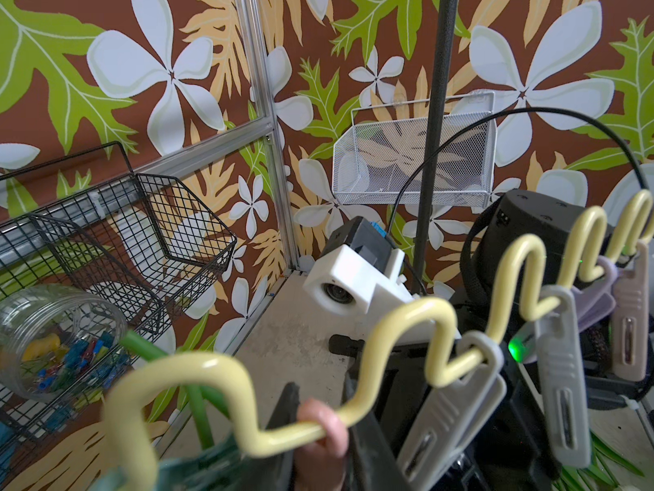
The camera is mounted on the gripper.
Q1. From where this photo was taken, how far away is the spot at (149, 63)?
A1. 38.4 centimeters

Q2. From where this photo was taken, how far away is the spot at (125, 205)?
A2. 34.8 centimeters

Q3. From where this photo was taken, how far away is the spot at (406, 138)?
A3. 55.7 centimeters

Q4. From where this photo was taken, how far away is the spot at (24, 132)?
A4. 27.7 centimeters

